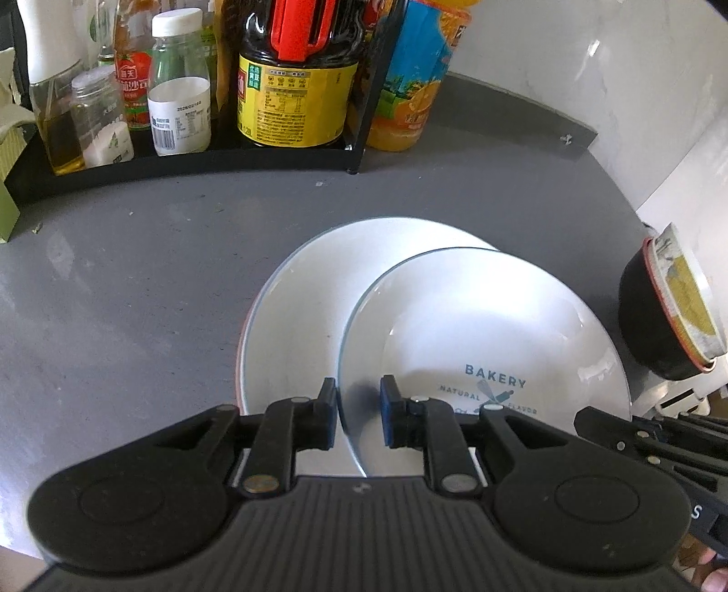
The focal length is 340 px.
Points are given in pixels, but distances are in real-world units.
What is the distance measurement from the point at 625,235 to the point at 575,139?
257 millimetres

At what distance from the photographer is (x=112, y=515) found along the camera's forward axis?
4.1 cm

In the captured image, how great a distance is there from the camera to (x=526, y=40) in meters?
0.35

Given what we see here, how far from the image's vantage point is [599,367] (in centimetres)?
15.9

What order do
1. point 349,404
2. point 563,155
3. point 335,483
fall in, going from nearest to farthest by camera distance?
point 335,483 → point 349,404 → point 563,155

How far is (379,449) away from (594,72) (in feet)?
2.27

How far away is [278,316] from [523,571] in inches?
5.85

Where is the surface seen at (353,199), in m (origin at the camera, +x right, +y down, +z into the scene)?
(-0.006, -0.087, 0.275)

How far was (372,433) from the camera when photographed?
136 millimetres

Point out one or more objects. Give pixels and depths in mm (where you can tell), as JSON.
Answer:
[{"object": "grey countertop", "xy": [135, 282], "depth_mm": 193}, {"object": "tall orange juice bottle", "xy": [409, 87], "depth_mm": 253}, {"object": "black wire rack", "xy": [190, 156]}]

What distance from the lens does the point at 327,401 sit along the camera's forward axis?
0.11 m

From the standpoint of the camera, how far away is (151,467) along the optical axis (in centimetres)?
5.7

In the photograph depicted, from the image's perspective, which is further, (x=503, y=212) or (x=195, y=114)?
(x=503, y=212)

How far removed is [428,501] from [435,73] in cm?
30.7

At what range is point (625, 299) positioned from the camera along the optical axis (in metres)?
0.26

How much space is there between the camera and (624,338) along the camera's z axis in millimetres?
278

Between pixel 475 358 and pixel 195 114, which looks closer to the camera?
pixel 475 358

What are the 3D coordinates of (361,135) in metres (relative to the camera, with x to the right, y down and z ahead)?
(0.001, -0.138, 0.256)
